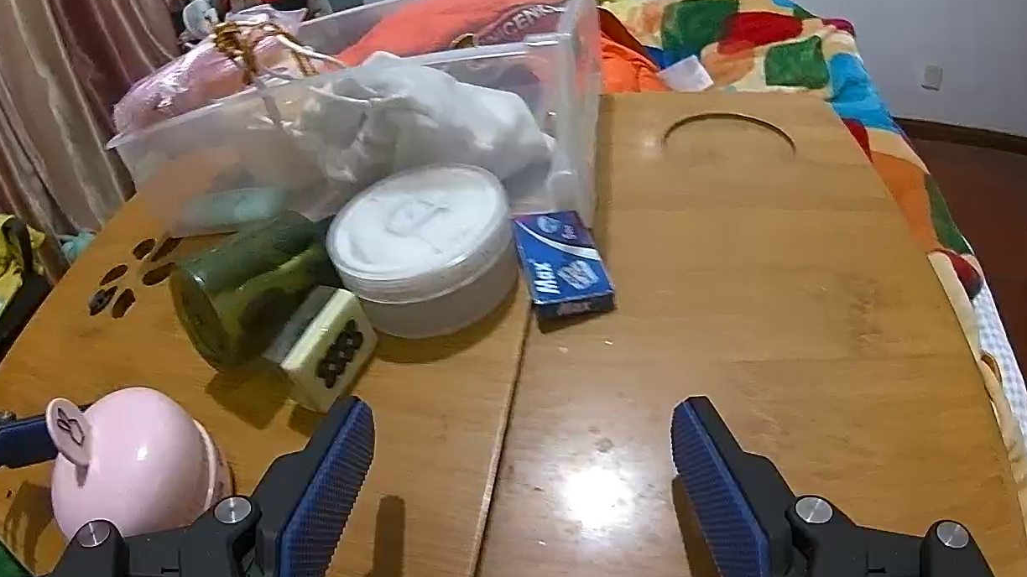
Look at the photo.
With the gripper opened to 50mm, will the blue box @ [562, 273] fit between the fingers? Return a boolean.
true
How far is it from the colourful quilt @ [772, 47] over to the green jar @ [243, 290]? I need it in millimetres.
767mm
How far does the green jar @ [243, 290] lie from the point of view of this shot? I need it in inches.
5.9in
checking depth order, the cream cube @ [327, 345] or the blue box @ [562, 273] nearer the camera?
the cream cube
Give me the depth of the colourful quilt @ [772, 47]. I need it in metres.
0.651m
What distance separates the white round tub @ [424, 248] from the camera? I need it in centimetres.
16.2cm
